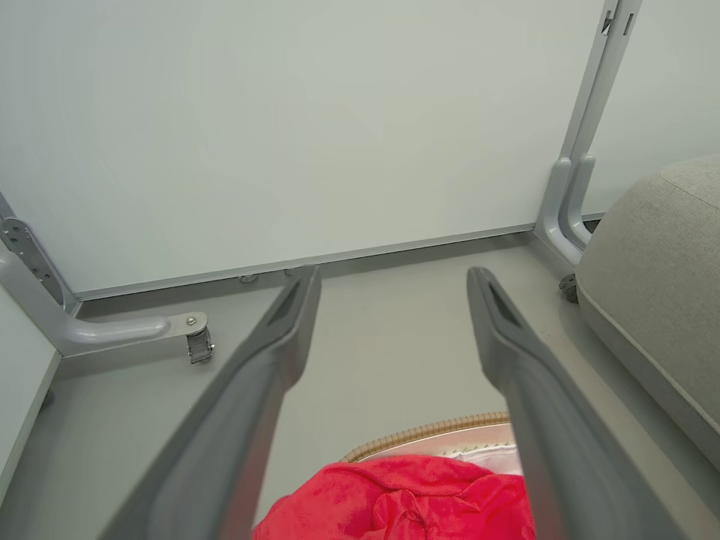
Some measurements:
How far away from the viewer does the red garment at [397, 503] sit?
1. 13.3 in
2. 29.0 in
1. 13.3 in
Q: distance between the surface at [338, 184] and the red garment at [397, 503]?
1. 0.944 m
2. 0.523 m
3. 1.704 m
2. 0.523 m
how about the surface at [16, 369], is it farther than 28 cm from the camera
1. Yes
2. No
1. Yes
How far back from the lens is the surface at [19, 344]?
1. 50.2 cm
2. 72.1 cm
1. 50.2 cm
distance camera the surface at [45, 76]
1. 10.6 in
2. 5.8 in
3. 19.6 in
3. 19.6 in
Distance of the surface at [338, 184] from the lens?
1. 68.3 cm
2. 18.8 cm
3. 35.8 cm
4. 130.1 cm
1. 68.3 cm
